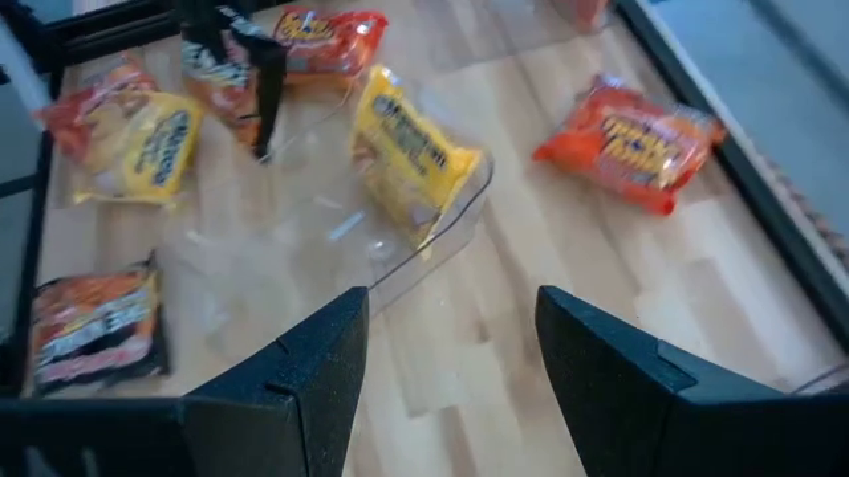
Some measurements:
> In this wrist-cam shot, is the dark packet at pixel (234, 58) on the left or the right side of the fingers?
left
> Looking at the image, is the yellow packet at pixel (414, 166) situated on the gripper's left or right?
left
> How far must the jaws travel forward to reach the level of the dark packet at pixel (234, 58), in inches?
11.7
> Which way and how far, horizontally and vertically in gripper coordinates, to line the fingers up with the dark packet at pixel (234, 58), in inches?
left 6.7, then up 2.7
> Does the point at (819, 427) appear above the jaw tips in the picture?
no
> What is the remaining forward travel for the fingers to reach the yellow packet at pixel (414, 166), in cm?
28.1
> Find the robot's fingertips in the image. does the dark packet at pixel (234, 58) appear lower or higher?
higher
